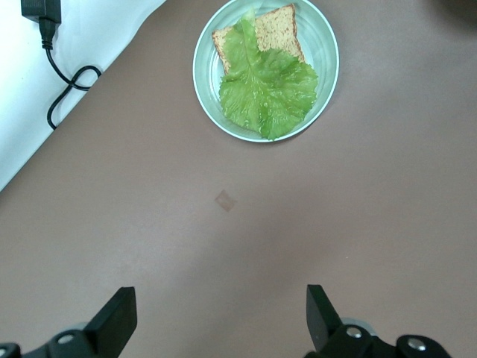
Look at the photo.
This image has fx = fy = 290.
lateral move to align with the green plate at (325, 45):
Right 12.2 centimetres.
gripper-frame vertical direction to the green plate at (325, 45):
Up.
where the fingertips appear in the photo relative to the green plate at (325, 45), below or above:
Below.
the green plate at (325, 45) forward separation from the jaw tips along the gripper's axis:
23.7 centimetres.
